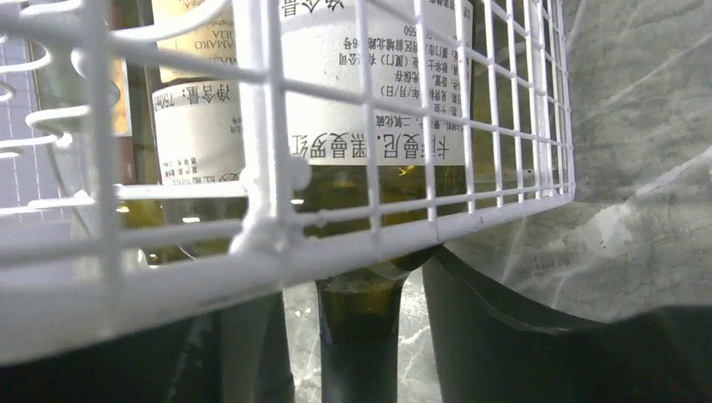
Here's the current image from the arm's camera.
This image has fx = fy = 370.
(1) What's the distance between the gripper's fingertips and the white wine rack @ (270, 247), in centimetres?
Solution: 9.9cm
